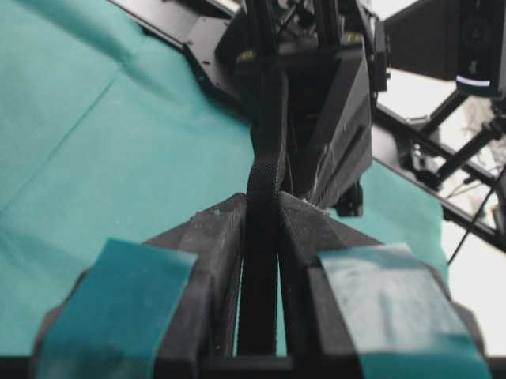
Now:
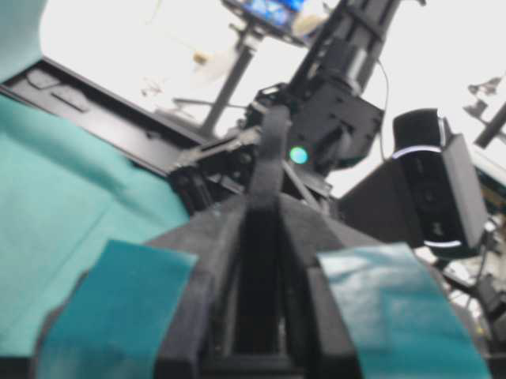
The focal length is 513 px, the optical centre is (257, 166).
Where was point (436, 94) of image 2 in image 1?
out of view
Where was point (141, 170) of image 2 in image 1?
[152, 37]
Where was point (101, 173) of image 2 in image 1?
[108, 40]
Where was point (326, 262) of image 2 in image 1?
on the gripper
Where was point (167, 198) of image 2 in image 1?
[178, 71]
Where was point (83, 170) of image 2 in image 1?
[89, 35]
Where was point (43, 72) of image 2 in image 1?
out of view
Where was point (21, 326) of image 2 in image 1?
[20, 203]
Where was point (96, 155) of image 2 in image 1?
[103, 19]
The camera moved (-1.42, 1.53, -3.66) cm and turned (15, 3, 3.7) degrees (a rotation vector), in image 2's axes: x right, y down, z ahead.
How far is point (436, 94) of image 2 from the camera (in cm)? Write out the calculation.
Match in image 1: out of view, so can't triangulate
Depth by eye ≈ 300.6 cm
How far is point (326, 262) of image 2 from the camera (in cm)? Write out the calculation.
Match in image 1: it moves with the camera, so can't triangulate
Depth by eye ≈ 8.6 cm
